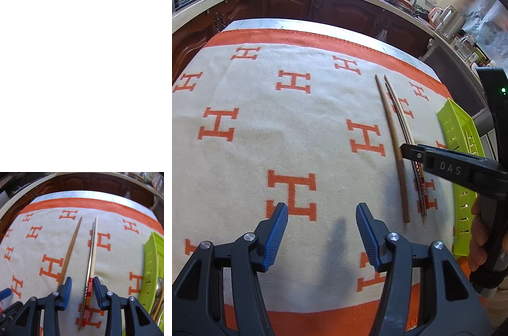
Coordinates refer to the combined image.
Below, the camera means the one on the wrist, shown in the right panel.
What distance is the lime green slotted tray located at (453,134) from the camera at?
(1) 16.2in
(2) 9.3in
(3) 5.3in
(2)
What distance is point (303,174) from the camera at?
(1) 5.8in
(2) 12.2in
(1)
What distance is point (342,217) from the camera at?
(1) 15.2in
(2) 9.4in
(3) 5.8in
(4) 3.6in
(3)
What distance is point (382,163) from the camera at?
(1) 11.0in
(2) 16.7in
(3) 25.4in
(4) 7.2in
(4)
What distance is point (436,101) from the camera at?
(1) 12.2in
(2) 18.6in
(1)
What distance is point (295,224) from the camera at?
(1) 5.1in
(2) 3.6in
(1)
